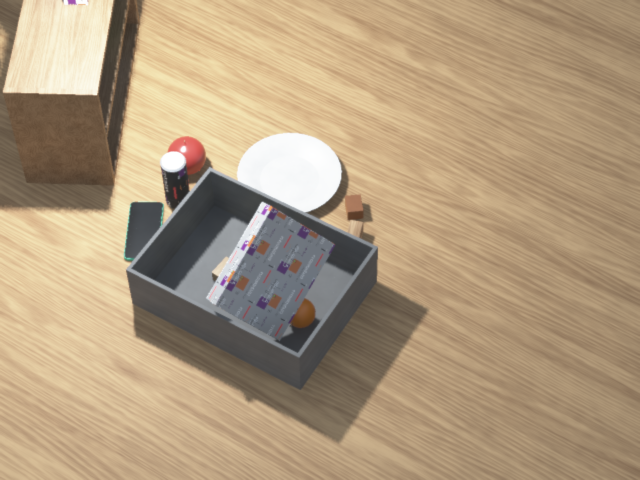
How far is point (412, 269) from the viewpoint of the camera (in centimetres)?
321.7

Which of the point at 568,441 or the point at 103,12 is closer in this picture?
the point at 568,441

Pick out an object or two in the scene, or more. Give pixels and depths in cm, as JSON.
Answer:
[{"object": "phone", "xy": [141, 226], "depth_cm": 328.0}, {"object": "block", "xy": [354, 207], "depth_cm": 327.7}]

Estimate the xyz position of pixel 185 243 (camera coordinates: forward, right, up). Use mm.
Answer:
(3259, -280, -7)

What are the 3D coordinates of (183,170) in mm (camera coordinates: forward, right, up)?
(3223, -281, 143)

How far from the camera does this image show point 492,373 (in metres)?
3.067

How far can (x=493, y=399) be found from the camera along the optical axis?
303.2 cm

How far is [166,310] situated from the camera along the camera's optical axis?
311.3cm

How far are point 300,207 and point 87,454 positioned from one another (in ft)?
2.301

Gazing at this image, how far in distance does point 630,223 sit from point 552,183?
0.188 meters

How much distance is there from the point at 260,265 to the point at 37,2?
772 millimetres

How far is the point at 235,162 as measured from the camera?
339.0cm

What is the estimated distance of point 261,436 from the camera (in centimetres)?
299.0

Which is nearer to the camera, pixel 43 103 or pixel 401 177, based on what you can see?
pixel 43 103

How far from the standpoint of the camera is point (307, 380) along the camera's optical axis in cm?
306.3

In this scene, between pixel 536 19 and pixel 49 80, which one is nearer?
pixel 49 80

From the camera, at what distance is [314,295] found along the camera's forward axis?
3178 mm

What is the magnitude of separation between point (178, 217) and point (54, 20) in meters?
0.491
